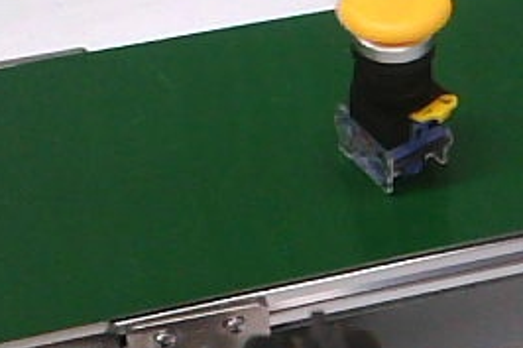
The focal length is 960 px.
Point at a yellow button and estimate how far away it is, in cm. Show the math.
Location: (392, 4)
Opposite edges: (339, 6), (451, 6)
Size in pixels = 451 - 339 = 112 px
True size ≈ 3.7 cm
Distance from the camera = focal length * true size / size in pixels = 960 * 3.7 / 112 = 31.7 cm
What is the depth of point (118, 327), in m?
0.325
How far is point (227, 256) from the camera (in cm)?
34.3
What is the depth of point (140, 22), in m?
0.557
